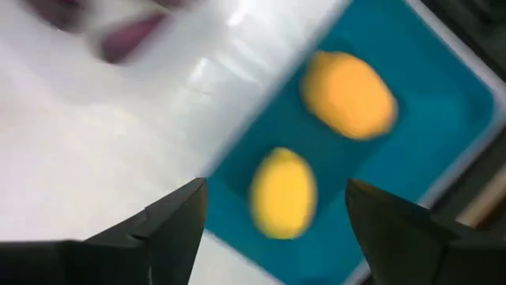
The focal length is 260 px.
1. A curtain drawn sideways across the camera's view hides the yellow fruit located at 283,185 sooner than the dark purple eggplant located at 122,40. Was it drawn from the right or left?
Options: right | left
right
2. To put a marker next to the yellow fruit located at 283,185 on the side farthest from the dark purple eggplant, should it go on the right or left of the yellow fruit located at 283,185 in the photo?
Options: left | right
right
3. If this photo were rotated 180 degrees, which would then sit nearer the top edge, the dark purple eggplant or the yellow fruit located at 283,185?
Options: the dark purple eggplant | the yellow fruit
the yellow fruit
